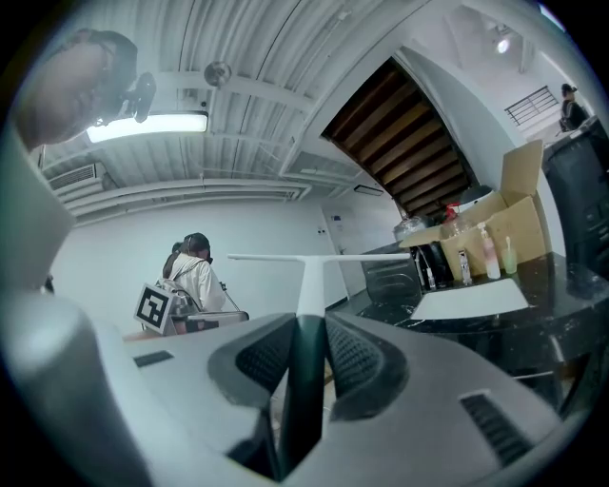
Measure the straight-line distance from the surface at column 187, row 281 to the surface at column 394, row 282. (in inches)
Roughly 57.0 in in a straight line.
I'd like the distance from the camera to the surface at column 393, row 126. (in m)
The depth is 1.362 m.
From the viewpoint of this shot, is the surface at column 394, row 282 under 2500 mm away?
Yes.
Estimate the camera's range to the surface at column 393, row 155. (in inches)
It's about 65.5 in away.
